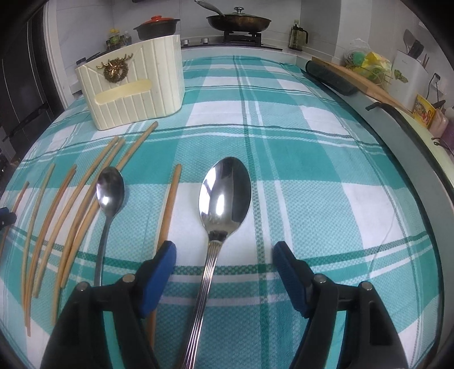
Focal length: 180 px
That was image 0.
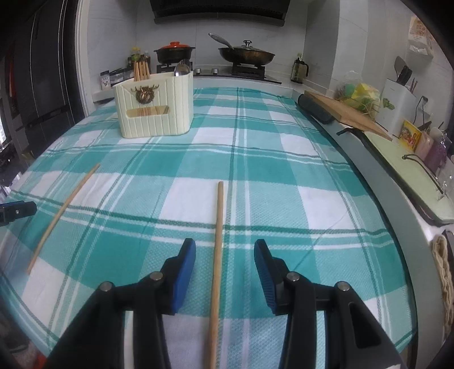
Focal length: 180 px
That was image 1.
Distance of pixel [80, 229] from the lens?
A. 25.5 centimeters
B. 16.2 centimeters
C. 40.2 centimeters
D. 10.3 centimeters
B
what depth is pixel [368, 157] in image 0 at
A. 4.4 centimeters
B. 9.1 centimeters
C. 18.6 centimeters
C
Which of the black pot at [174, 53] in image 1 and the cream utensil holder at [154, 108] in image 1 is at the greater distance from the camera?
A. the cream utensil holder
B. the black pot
B
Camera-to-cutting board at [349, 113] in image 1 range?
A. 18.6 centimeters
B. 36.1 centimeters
B
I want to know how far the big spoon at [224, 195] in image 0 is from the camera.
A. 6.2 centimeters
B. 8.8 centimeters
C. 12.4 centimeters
C
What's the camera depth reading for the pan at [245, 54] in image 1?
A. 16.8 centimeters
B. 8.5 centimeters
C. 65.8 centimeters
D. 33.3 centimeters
C
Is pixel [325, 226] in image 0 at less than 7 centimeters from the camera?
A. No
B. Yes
A
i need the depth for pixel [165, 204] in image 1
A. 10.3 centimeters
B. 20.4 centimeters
B
